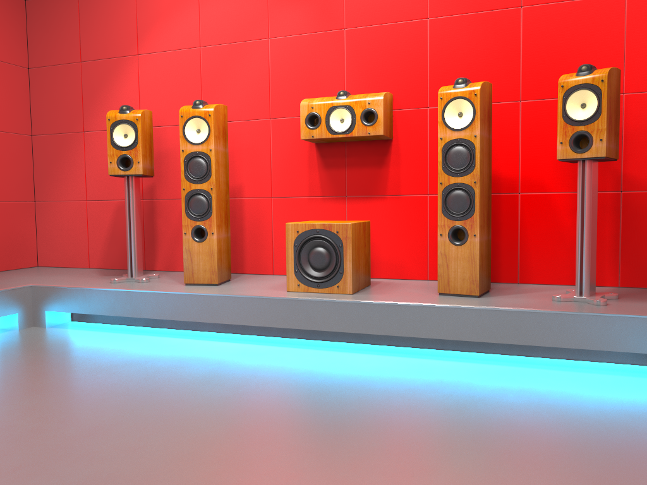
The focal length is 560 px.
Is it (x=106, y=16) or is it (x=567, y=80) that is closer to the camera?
(x=567, y=80)

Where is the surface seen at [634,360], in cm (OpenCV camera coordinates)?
(134, 51, 241)

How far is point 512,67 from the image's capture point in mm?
3046

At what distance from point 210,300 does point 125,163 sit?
4.03 feet

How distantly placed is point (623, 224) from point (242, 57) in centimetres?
245

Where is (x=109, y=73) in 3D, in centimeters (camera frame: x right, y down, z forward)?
(-151, -120, 397)

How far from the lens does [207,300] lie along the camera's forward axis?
9.49 ft

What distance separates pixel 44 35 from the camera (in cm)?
414

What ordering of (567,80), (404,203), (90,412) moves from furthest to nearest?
1. (404,203)
2. (567,80)
3. (90,412)

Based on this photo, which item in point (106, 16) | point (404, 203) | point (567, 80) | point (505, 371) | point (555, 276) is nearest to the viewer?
point (505, 371)

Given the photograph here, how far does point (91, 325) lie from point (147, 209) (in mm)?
951

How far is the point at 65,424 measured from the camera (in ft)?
5.97

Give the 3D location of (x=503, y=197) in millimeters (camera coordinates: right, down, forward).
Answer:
(1000, -247, 3107)

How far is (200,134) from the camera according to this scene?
124 inches

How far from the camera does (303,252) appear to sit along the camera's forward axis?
9.46 ft

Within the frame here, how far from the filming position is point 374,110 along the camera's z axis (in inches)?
122

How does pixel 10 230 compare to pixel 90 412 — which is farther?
pixel 10 230

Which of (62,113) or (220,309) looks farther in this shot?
(62,113)

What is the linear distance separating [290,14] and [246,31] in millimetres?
320

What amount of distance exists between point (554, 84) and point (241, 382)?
2223 mm

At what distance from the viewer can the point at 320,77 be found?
11.3 feet

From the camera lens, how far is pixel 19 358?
263 centimetres

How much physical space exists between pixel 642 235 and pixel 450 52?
142cm
